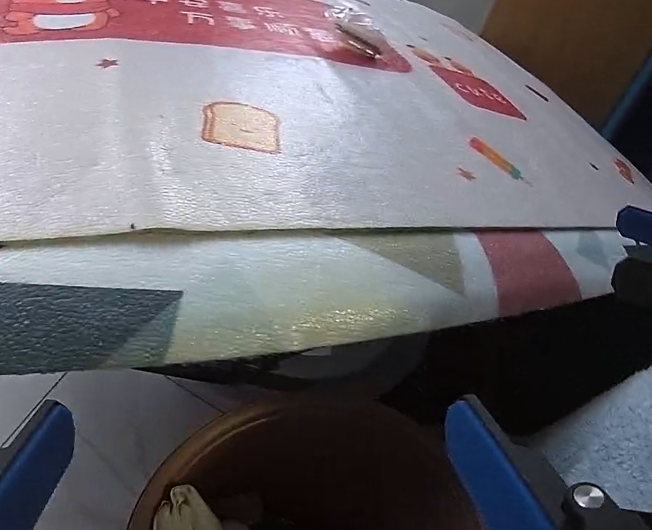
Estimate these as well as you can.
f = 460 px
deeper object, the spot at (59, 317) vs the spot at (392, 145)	The spot at (392, 145)
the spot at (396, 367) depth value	553 millimeters
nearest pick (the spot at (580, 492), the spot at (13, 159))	The spot at (580, 492)
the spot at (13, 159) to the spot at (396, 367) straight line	484 millimeters
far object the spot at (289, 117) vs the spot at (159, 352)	The spot at (289, 117)
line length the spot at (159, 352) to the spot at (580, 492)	125 millimeters
